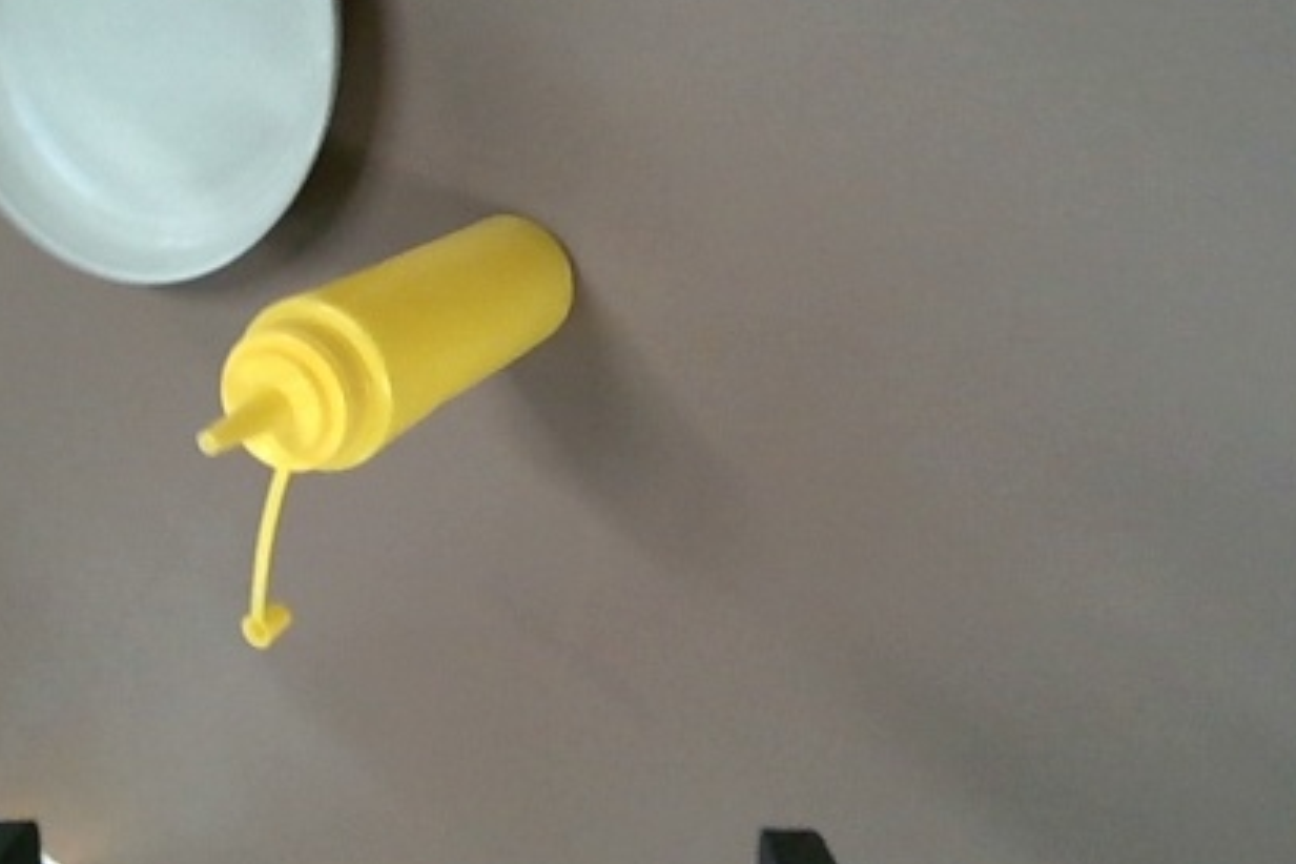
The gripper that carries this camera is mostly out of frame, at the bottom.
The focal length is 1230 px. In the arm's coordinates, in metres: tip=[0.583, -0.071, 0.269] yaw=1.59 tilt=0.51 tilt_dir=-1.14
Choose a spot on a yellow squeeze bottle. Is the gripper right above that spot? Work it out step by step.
Yellow squeeze bottle: at (345, 361)
Where the gripper would land: (829, 364)
Error right in the picture ≈ -0.103 m
Error up in the picture ≈ 0.020 m
Picture right, in the arm's axes = (cos(yaw), sin(yaw)) = (cos(1.59), sin(1.59)) = (-0.019, 1.000)
Picture up, in the arm's axes = (-sin(yaw), cos(yaw)) = (-1.000, -0.019)
Move = error right × picture right + error up × picture up = -0.103 × (-0.019, 1.000) + 0.020 × (-1.000, -0.019) = (-0.018, -0.103) m
Goal = tip + move = (0.583, -0.071) + (-0.018, -0.103) = (0.565, -0.174) m
Length of the move = √((-0.018)² + (-0.103)²) = 0.105 m
Lined up (within 0.02 m)? 0.105 ≥ 0.02, so no
